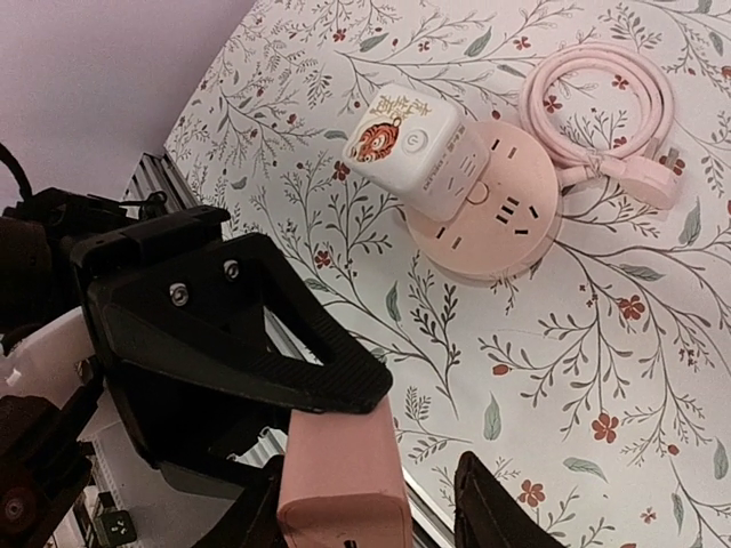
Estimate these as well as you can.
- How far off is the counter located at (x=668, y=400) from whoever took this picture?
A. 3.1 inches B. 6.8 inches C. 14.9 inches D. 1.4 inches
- B. 6.8 inches
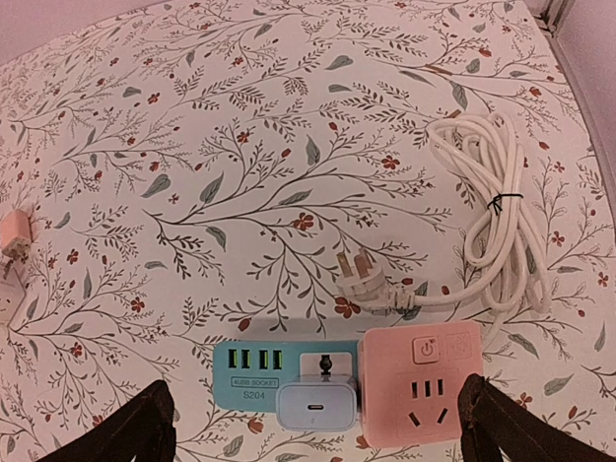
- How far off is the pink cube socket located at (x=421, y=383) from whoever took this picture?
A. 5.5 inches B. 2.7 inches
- A. 5.5 inches
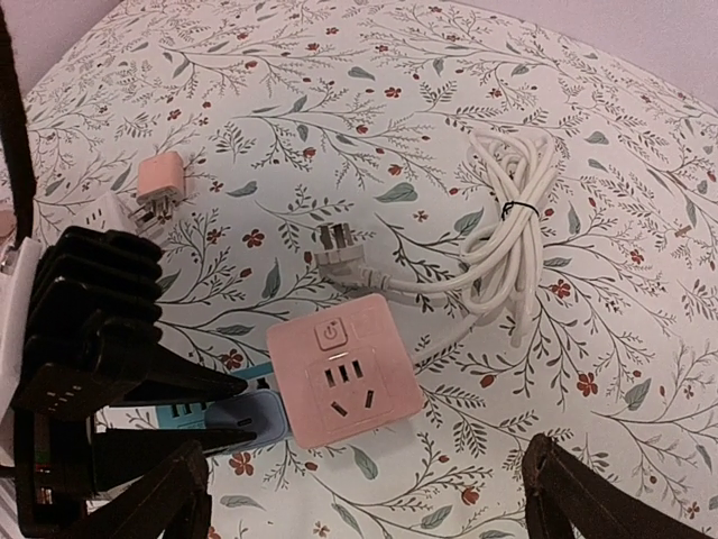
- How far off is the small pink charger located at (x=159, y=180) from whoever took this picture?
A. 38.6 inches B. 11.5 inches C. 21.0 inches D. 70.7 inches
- B. 11.5 inches
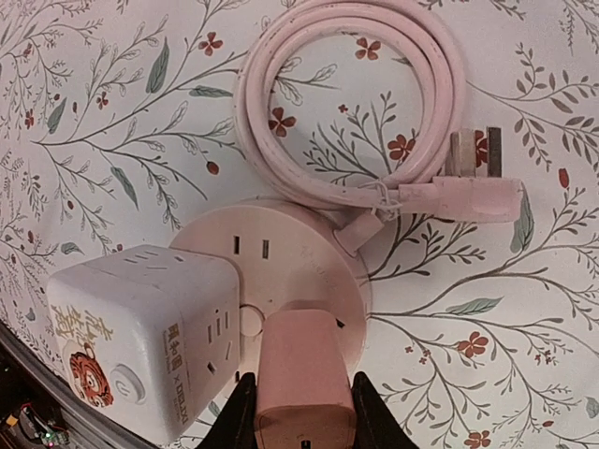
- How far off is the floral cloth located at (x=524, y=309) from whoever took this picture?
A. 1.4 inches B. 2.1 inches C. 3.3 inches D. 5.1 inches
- D. 5.1 inches
